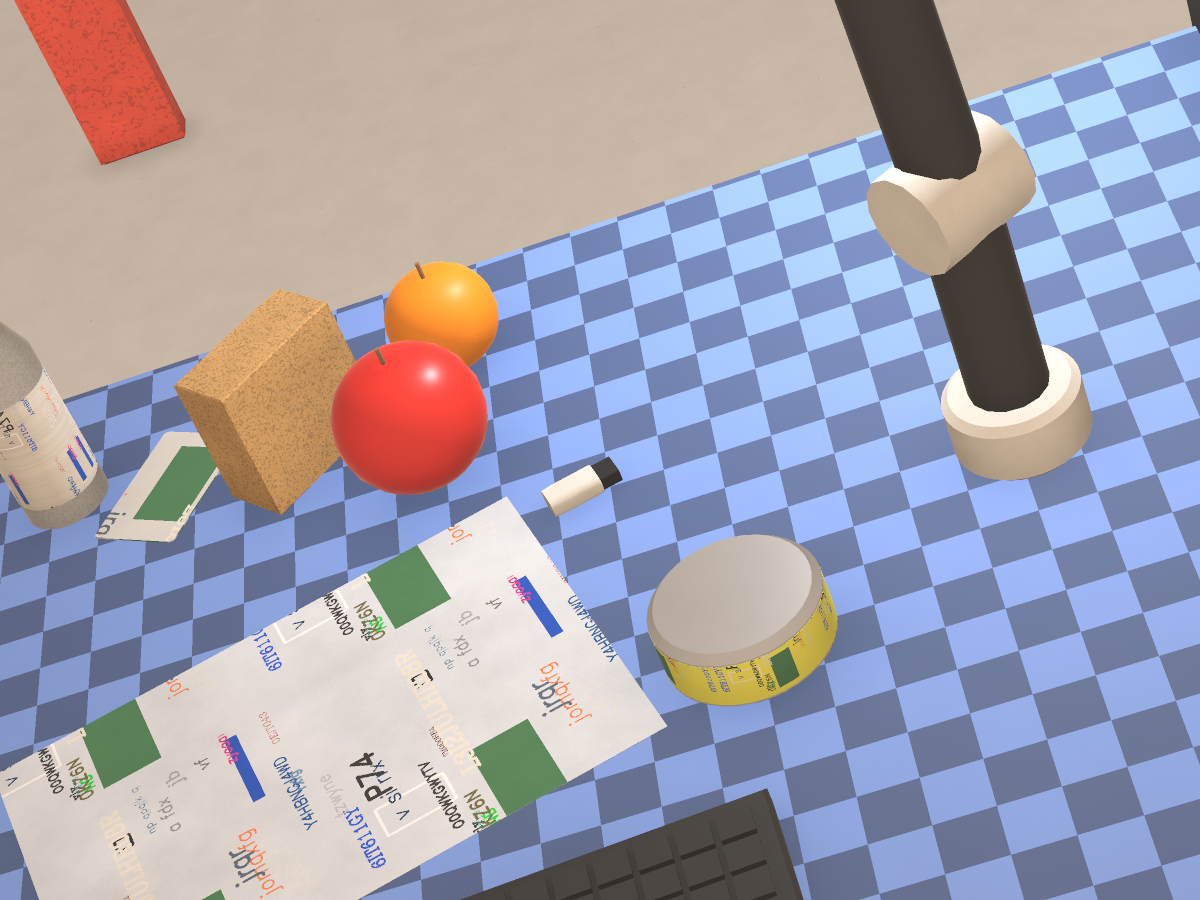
Q1. Report the depth difference of the point at column 89, row 419 with respect to the can at column 742, row 620. (Unit: meters)
A1. 0.36 metres

Q2. Any idea how far the card at column 162, row 491 is from the plug at column 581, row 486? (Unit: meters)
A2. 0.27 metres

Q3. Tell me the distance from the viewpoint to the box at column 270, row 399. (Unit: meters)
A3. 1.50 metres

